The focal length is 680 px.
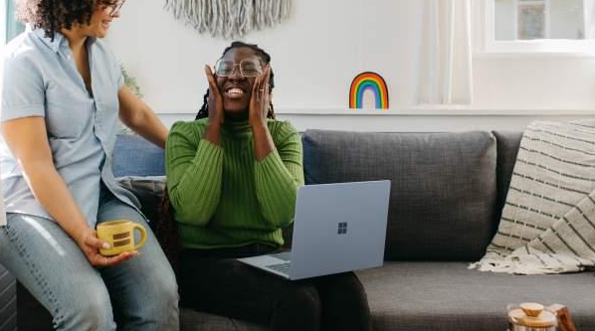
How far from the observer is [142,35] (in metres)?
2.75

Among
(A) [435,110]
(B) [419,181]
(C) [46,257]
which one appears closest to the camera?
(C) [46,257]

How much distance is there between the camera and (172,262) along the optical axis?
6.01 feet

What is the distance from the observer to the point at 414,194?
7.28 feet

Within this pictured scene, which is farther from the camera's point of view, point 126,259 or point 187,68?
point 187,68

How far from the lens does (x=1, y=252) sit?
1554mm

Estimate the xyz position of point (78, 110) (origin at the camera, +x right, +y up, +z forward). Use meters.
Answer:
(-0.53, 0.13, 1.66)

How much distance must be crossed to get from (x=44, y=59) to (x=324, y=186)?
745mm

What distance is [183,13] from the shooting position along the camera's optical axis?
8.95ft

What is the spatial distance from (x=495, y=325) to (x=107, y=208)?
1.02 metres

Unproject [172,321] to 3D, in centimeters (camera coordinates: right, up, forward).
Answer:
(-28, -36, 156)

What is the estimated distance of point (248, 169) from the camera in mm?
1908

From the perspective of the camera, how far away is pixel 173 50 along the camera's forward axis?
2752 mm

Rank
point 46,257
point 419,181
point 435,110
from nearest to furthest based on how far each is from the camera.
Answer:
point 46,257
point 419,181
point 435,110

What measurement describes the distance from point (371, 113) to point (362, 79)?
15cm

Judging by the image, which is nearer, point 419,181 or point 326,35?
point 419,181

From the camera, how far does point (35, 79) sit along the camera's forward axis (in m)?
1.60

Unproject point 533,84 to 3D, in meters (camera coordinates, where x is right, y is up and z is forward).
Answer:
(0.96, 0.33, 2.78)

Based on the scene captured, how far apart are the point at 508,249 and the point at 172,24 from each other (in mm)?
1547

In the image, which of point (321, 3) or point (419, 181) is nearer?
point (419, 181)

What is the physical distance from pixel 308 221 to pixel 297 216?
0.04 meters

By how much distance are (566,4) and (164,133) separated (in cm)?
184

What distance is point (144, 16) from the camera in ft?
9.00
